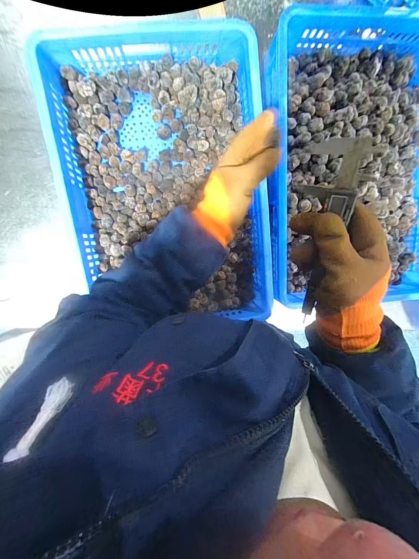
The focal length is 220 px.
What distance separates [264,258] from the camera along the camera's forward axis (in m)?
0.496

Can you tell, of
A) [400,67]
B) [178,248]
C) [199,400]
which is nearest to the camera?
[199,400]

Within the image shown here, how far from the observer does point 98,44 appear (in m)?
0.412

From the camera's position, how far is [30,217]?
0.522 meters

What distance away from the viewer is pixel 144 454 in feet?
0.367

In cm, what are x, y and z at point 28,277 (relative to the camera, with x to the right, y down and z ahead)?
(-45.5, -0.5, 55.9)

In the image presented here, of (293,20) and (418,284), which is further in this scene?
(418,284)

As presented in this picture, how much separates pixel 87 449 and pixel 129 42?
62.2 cm

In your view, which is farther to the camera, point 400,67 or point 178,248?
point 400,67

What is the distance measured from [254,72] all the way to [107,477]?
591 millimetres

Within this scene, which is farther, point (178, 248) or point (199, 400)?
point (178, 248)

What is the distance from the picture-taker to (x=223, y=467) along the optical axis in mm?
120

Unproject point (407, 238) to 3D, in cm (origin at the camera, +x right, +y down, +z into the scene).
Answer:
(52.8, -10.8, 59.4)

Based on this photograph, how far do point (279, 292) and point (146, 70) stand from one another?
1.759ft

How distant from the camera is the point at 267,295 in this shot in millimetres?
504

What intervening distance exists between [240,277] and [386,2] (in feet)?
2.266

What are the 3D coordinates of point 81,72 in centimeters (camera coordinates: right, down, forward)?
(-25.9, -42.0, 45.1)

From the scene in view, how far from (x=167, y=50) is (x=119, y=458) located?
621mm

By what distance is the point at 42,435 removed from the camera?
0.402 feet

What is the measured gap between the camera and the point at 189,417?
13.0cm

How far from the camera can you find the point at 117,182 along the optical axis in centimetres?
49.9

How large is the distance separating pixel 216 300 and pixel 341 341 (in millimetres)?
317

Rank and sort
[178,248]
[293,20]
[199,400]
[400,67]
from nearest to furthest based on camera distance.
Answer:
[199,400]
[178,248]
[293,20]
[400,67]
